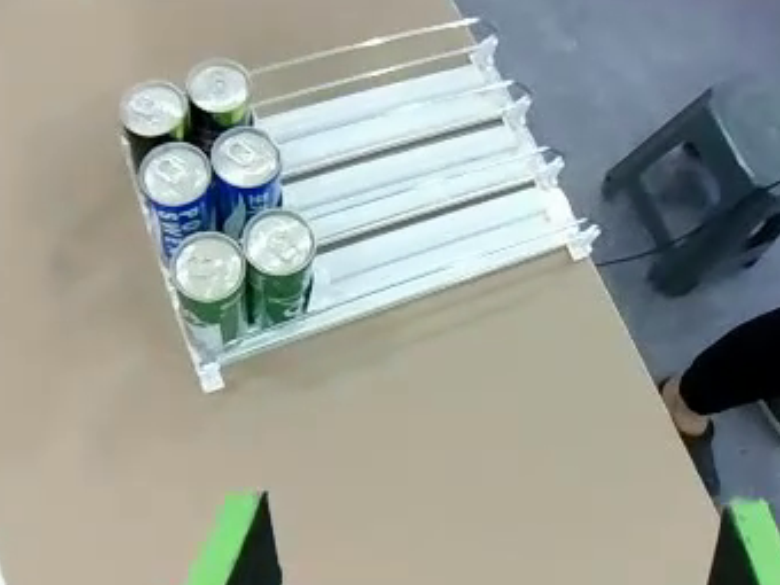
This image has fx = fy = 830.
| the green can at column 281, row 244 width (real) (centimeters) | 4.5 |
| the green can at column 281, row 244 z distance from camera (centimeters) | 57.1 |
| Distance (the green can at column 281, row 244, the blue-and-white can at column 173, row 173) (centimeters) | 9.8 |
| the blue-and-white can at column 173, row 173 depth value (centimeters) | 56.9 |
